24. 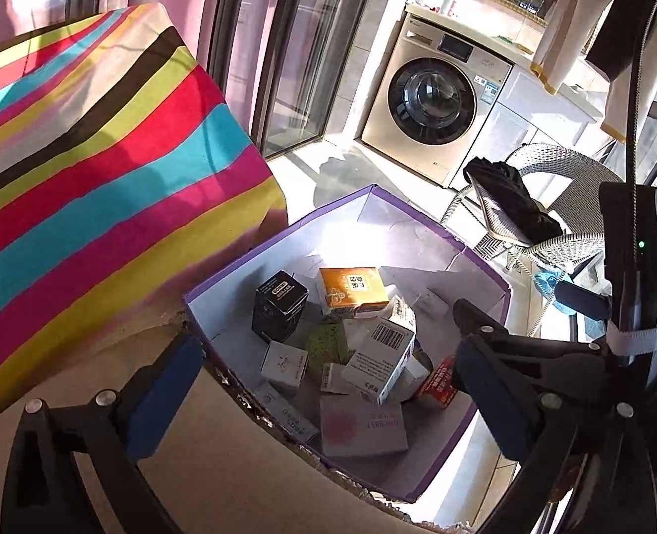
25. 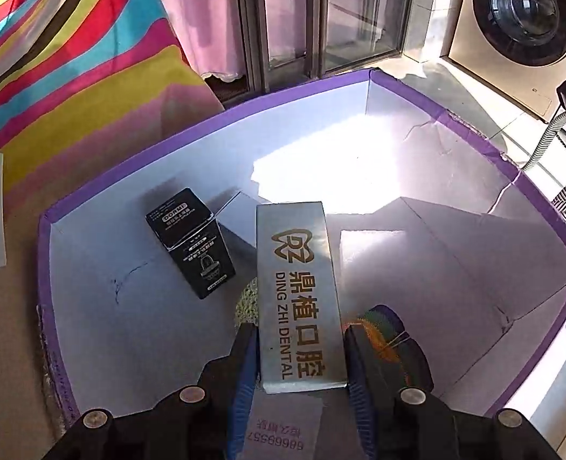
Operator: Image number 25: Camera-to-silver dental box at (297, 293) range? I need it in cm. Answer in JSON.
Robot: {"estimate_cm": 12.0}
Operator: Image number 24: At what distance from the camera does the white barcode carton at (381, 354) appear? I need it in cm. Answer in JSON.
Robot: {"estimate_cm": 27.1}
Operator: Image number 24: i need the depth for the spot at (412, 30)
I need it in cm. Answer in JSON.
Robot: {"estimate_cm": 115.8}
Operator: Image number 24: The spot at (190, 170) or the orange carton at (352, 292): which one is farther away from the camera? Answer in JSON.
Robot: {"estimate": "orange carton at (352, 292)"}
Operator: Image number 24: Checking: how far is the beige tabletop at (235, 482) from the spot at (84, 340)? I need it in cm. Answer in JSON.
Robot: {"estimate_cm": 14.4}
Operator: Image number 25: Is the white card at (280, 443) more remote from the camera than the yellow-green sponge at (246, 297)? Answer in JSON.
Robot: {"estimate": false}
